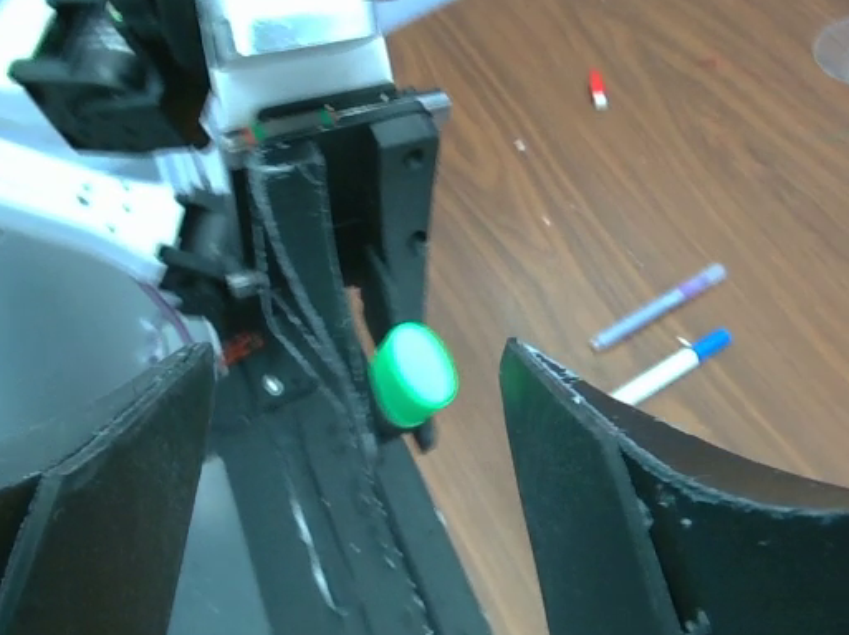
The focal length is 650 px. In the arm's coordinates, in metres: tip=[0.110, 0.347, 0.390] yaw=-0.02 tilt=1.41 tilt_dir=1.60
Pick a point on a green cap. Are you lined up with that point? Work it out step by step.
Green cap: at (411, 369)
Where the gripper would land if lowered straight down: (402, 424)
Offset right in the picture ~ 0.007 m
Offset up in the picture ~ 0.010 m
Picture right, in the arm's axes = (cos(yaw), sin(yaw)) = (cos(-0.02), sin(-0.02)) = (1.000, -0.020)
Picture up, in the arm's axes = (-sin(yaw), cos(yaw)) = (0.020, 1.000)
Move = offset right * picture right + offset up * picture up = 0.007 * (1.000, -0.020) + 0.010 * (0.020, 1.000) = (0.007, 0.010) m
New position = tip + move = (0.110, 0.347) + (0.007, 0.010) = (0.117, 0.357) m
Length of the move = sqrt(0.007**2 + 0.010**2) = 0.012 m
Lined up (within 0.02 m)? 0.012 < 0.02, so yes
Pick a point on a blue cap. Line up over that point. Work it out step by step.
Blue cap: at (717, 341)
Where the gripper would land if lowered straight down: (402, 424)
Offset right in the picture ~ 0.185 m
Offset up in the picture ~ 0.140 m
Picture right, in the arm's axes = (cos(yaw), sin(yaw)) = (cos(-0.02), sin(-0.02)) = (1.000, -0.020)
Picture up, in the arm's axes = (-sin(yaw), cos(yaw)) = (0.020, 1.000)
Move = offset right * picture right + offset up * picture up = 0.185 * (1.000, -0.020) + 0.140 * (0.020, 1.000) = (0.188, 0.136) m
New position = tip + move = (0.110, 0.347) + (0.188, 0.136) = (0.298, 0.483) m
Length of the move = sqrt(0.188**2 + 0.136**2) = 0.232 m
Lined up to begin with (within 0.02 m)? 0.232 >= 0.02, so no
